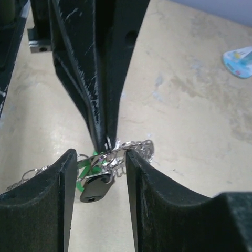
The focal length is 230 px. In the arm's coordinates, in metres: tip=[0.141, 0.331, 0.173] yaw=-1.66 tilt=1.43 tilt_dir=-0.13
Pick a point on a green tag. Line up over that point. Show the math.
Green tag: pixel (87, 168)
Spot straight below the gripper: (93, 165)
Gap right in the image ≈ -0.003 m
Gap up in the image ≈ -0.001 m
Image right, in the arm's axes = (cos(yaw), sin(yaw)) = (cos(-1.66), sin(-1.66)) = (-0.089, -0.996)
Image up, in the arm's axes = (-sin(yaw), cos(yaw)) = (0.996, -0.089)
Move = gap right × image right + gap up × image up = -0.003 × (-0.089, -0.996) + (-0.001) × (0.996, -0.089) = (-0.001, 0.003) m
Target = tip + move = (0.141, 0.331) + (-0.001, 0.003) = (0.140, 0.334) m
Length of the move = √((-0.001)² + 0.003²) = 0.003 m
Lined up before moving (within 0.02 m)? 0.003 < 0.02, so yes
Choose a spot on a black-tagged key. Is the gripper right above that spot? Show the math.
Black-tagged key: pixel (94, 189)
Spot straight below the gripper: (93, 165)
Gap right in the image ≈ 0.006 m
Gap up in the image ≈ -0.013 m
Image right, in the arm's axes = (cos(yaw), sin(yaw)) = (cos(-1.66), sin(-1.66)) = (-0.089, -0.996)
Image up, in the arm's axes = (-sin(yaw), cos(yaw)) = (0.996, -0.089)
Move = gap right × image right + gap up × image up = 0.006 × (-0.089, -0.996) + (-0.013) × (0.996, -0.089) = (-0.013, -0.005) m
Target = tip + move = (0.141, 0.331) + (-0.013, -0.005) = (0.128, 0.326) m
Length of the move = √((-0.013)² + (-0.005)²) = 0.014 m
Lined up (within 0.02 m)? 0.014 < 0.02, so yes
